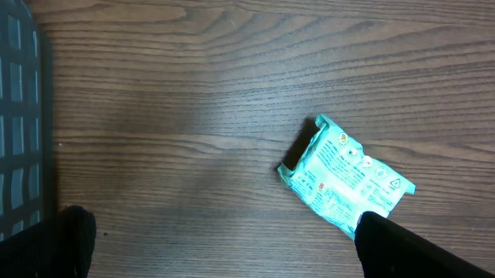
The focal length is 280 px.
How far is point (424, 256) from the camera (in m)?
0.07
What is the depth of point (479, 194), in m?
0.28
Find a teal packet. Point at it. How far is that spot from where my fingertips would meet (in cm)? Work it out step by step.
Where the fingertips would meet: pixel (220, 224), depth ≈ 9.5 cm
Teal packet: pixel (344, 183), depth ≈ 25.0 cm
Ahead = object depth − fingertip depth = 25.0 − 9.5 = 15.5 cm
Right of the fingertips ≈ 11.1 cm
Down from the fingertips ≈ 1.9 cm
Total distance = √(ahead² + right² + down²) = √(15.5² + 11.1² + 1.9²) = 19.2 cm
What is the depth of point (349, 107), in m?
0.27
